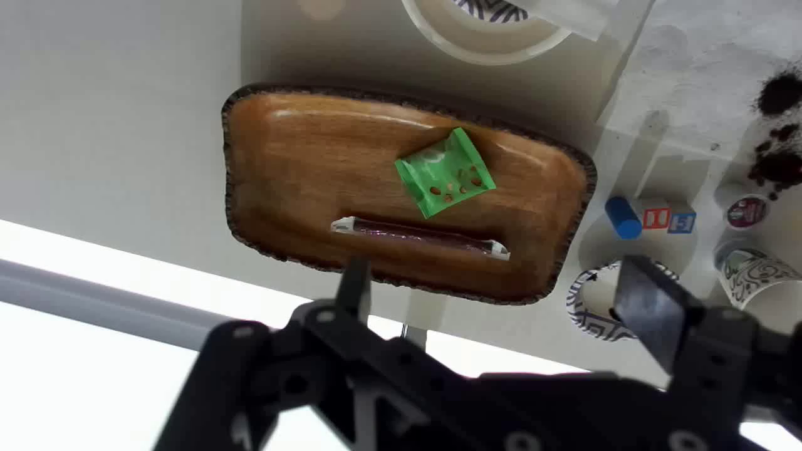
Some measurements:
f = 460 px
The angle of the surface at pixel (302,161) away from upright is 89 deg.
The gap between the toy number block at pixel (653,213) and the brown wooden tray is 7.9 cm.
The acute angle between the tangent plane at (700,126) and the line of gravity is 90 deg.
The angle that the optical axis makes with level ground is 58 deg.
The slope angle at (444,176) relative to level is 4 deg.
